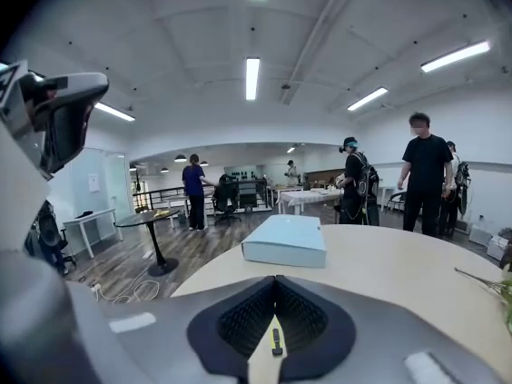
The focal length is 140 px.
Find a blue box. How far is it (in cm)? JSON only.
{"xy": [288, 241], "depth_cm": 37.4}
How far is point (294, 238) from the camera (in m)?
0.399
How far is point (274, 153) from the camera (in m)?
6.085
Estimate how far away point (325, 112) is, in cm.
405.4
